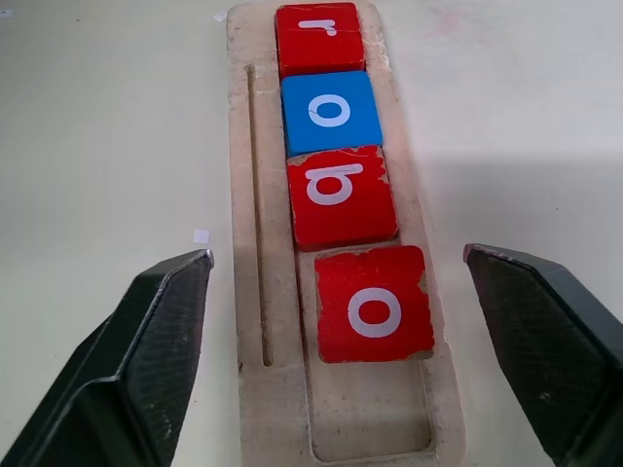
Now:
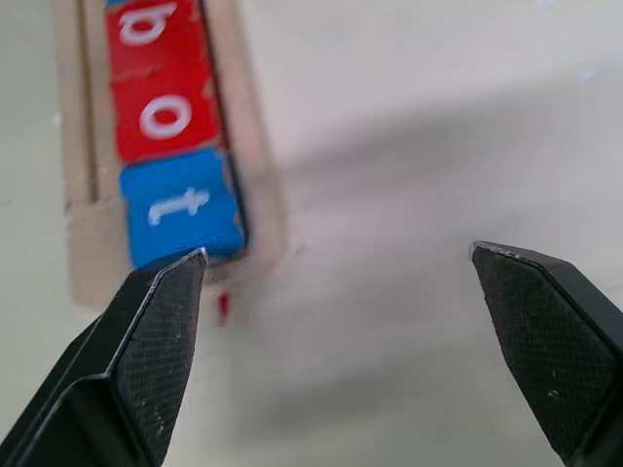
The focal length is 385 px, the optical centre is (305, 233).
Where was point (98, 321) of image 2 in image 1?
on the gripper
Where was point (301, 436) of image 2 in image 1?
out of view
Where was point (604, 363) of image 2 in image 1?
on the gripper
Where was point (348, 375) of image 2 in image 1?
out of view
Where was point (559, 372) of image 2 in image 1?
on the gripper
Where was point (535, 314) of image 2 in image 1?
on the gripper
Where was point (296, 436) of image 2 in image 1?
out of view
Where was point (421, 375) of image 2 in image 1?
out of view
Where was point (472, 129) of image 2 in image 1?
out of view
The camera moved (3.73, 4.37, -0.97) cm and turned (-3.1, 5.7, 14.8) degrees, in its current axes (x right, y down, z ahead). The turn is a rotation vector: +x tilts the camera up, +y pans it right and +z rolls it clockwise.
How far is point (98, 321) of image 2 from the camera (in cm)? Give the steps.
Same point in image 1: it moves with the camera, so can't triangulate
Depth by eye ≈ 6.4 cm
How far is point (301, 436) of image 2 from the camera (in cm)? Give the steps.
Same point in image 1: out of view, so can't triangulate
Depth by eye ≈ 9.3 cm
